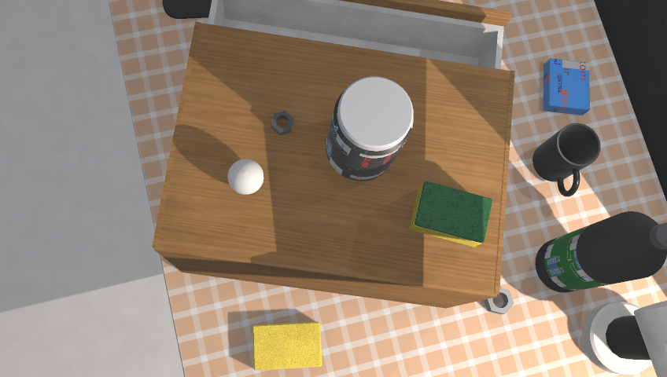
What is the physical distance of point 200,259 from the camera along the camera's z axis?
849mm

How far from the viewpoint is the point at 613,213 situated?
113.8 cm

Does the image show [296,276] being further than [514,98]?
No

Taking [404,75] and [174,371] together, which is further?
[174,371]

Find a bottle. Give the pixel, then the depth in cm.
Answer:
(603, 253), 87.9 cm

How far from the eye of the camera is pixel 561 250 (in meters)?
1.006

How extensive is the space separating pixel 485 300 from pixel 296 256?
394mm

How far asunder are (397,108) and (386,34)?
0.306 m

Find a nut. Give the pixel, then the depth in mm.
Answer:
(505, 305), 1071 mm

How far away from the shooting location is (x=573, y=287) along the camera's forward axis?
1.035 m

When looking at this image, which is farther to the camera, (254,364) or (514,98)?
(514,98)

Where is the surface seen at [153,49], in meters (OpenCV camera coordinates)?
(-0.299, -0.232, 1.136)

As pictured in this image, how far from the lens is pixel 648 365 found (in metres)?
1.052

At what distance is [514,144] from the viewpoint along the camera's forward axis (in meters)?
1.151

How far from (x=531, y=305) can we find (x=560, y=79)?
1.250 feet

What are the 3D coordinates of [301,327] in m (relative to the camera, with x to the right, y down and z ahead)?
(-0.048, 0.209, 1.024)

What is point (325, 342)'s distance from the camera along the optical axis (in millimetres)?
1052

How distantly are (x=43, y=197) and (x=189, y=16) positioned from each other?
100.1 cm

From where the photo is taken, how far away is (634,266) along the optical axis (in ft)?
2.814
